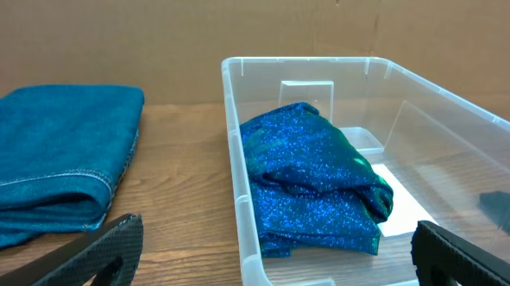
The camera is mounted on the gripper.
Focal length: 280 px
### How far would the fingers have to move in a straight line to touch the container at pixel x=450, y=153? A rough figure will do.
0.33m

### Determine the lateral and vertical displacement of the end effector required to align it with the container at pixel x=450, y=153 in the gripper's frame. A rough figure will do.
right 0.22m, then down 0.10m

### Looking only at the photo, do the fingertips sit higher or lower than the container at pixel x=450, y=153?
lower

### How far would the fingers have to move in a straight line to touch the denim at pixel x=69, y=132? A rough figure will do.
0.39m

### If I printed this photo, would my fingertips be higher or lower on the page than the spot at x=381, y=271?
higher

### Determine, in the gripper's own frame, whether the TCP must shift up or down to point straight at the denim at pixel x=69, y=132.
down

